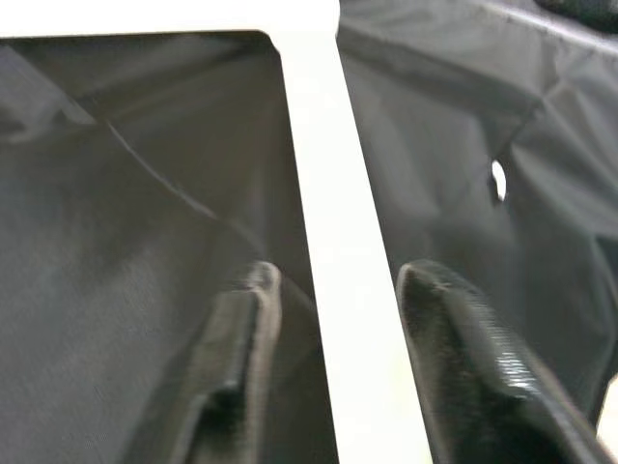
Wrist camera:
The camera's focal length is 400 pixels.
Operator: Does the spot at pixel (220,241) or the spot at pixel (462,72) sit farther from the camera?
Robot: Looks like the spot at pixel (462,72).
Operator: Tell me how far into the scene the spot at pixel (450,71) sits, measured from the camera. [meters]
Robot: That's 0.291 metres.
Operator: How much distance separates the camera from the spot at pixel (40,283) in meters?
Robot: Around 0.168 metres.
